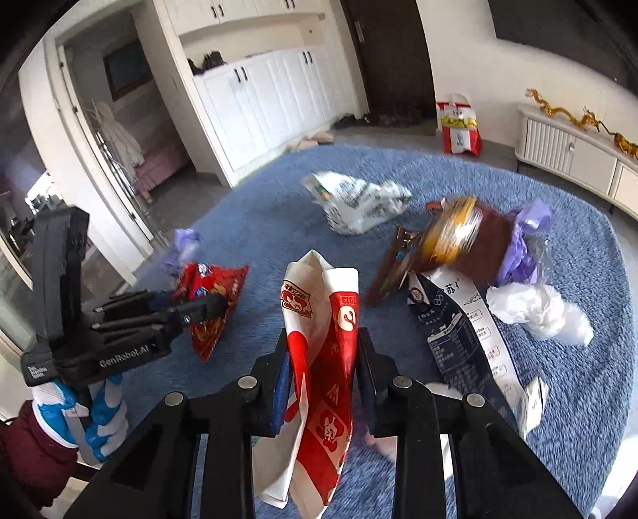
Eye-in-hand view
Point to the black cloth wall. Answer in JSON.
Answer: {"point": null}
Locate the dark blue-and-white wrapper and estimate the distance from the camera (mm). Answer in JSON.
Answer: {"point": [467, 331], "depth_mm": 119}
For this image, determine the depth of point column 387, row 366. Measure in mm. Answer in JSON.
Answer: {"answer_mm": 88}
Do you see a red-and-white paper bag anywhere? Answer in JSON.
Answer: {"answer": true}
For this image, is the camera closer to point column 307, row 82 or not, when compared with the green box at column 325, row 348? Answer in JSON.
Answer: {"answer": null}
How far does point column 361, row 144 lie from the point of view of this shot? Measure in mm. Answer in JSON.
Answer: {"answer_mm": 1642}
